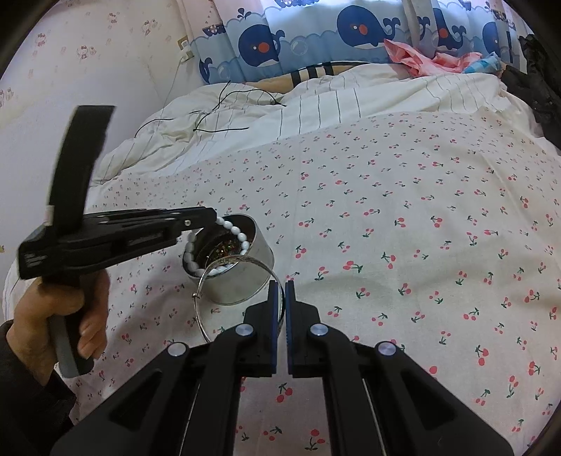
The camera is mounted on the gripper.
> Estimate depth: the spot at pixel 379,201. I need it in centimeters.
around 23.7 centimeters
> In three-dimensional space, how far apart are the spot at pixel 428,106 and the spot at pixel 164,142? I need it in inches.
around 35.6 inches
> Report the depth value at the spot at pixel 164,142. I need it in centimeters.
around 71.3 centimeters
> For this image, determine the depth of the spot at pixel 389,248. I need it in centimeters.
around 18.7 centimeters
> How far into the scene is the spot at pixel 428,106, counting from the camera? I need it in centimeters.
around 37.4 centimeters
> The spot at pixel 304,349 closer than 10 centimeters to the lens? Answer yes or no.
yes
